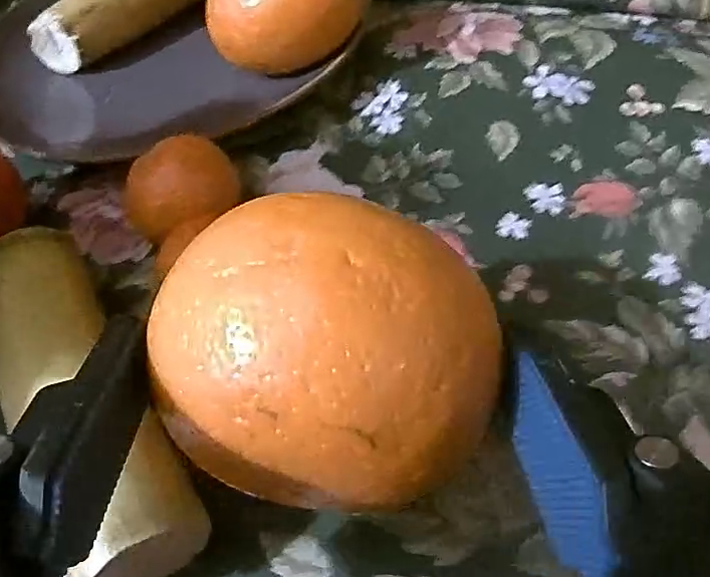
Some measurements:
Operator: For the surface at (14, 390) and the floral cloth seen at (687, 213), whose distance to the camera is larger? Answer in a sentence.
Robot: I think the floral cloth seen at (687, 213).
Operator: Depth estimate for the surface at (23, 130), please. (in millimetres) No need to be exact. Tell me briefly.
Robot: Depth: 222 millimeters.
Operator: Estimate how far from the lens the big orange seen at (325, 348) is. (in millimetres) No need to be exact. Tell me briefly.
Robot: 89 millimeters.
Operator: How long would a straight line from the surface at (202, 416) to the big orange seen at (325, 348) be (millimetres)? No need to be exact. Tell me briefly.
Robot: Looks like 23 millimeters.
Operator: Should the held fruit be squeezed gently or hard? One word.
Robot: Gently
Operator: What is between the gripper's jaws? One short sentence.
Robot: A large orange fruit is between the gripper's jaws.
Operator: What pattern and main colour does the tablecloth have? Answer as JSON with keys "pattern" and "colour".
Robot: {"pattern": "floral", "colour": "dark green"}
